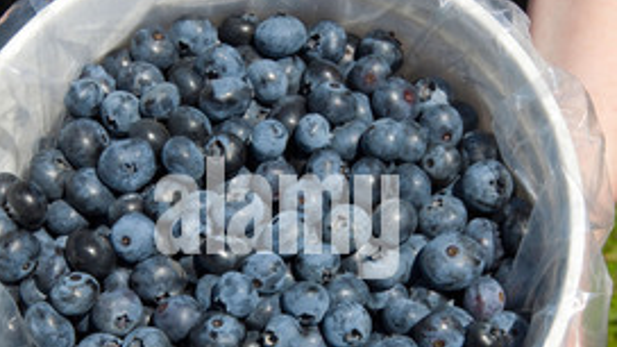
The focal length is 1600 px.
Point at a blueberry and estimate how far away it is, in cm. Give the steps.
Location: (452, 261)
Opposite edges: (420, 268), (484, 255)
Size in the image = √((484 - 420)² + (268 - 255)²) = 65 px
Actual size ≈ 2.0 cm
Distance from the camera = focal length · actual size / size in the image = 1600 · 2.0 / 65 = 49.2 cm
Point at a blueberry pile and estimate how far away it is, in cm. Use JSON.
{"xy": [250, 302], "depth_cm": 48.9}
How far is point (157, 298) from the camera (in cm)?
49.7
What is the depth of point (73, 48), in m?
0.523
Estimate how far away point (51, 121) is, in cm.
53.2
